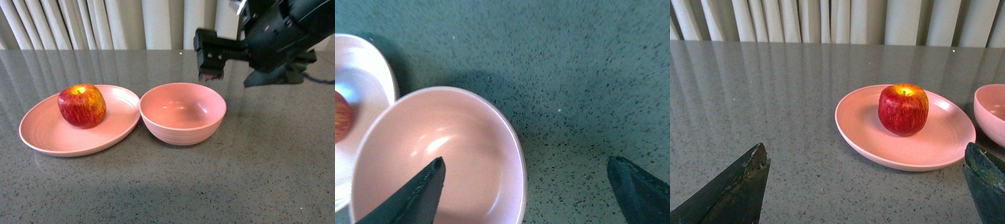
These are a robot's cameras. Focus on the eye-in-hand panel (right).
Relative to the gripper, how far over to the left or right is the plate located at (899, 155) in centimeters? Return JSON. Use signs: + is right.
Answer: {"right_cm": 6.9}
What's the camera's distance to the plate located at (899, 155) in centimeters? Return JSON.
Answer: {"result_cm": 30.6}
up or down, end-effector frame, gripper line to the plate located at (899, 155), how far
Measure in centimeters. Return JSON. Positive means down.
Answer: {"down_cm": 15.0}
